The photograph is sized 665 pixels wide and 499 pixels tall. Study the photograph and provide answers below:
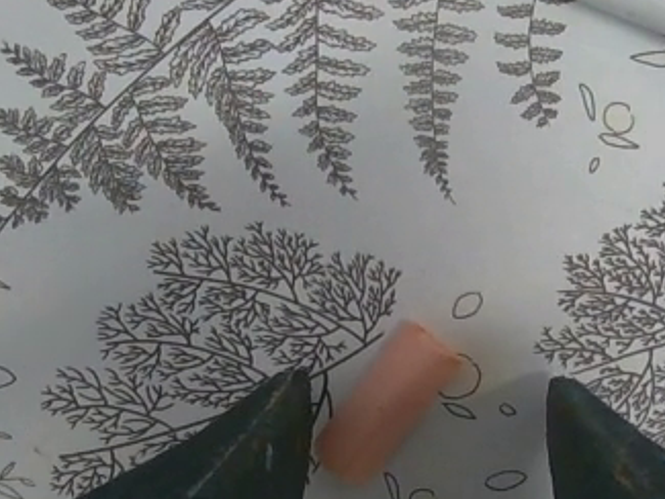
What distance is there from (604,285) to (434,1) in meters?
0.062

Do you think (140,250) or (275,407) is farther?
(140,250)

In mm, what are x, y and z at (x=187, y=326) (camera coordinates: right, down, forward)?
(-27, 15, 155)

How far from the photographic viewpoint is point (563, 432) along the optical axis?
0.401ft

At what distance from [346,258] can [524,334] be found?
37 millimetres

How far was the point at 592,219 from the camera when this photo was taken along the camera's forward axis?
148mm

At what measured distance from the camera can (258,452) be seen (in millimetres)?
107

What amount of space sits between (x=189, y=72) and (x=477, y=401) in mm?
82

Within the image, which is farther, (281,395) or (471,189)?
(471,189)

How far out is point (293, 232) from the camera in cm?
15.3

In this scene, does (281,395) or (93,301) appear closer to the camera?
(281,395)

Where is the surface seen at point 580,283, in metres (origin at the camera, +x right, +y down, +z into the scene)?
(0.047, 0.006, 0.148)

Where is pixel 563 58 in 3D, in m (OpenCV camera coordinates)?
(0.043, -0.036, 0.147)

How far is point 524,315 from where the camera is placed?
0.149m

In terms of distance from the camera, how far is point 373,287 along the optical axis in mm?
152

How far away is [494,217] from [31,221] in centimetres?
8.6

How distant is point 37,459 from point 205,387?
3.5 cm

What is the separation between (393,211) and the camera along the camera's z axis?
0.495ft

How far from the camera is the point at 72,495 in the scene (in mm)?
158

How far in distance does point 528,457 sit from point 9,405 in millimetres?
99

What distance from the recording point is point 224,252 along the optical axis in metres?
0.154
